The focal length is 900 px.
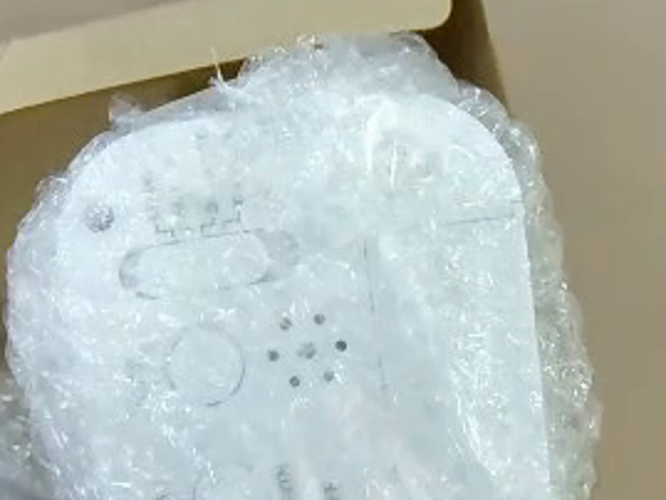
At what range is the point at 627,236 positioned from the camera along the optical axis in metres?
0.249

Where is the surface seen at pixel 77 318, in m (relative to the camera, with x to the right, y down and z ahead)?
(-0.035, 0.009, 0.122)

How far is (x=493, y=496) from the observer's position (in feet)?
0.399

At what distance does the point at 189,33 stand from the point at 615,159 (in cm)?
14.1

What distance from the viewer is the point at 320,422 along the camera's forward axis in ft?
0.395

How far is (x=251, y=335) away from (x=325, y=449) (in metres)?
0.019

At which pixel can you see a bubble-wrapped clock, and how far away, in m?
(308,461), 0.120 m

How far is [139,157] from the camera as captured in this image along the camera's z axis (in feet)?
0.398

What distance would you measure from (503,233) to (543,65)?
139mm

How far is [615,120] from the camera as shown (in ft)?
0.808

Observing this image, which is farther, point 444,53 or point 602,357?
point 602,357

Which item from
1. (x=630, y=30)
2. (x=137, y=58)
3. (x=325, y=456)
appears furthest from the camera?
(x=630, y=30)

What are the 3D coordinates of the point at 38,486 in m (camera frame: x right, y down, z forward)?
(-0.064, 0.050, 0.182)

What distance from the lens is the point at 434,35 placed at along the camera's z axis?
162mm

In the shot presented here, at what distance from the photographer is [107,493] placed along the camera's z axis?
0.400ft

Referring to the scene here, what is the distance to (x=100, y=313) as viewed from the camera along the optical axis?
12.1cm

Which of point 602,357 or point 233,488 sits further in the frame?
point 602,357

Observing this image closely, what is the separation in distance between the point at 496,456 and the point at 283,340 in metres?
0.034
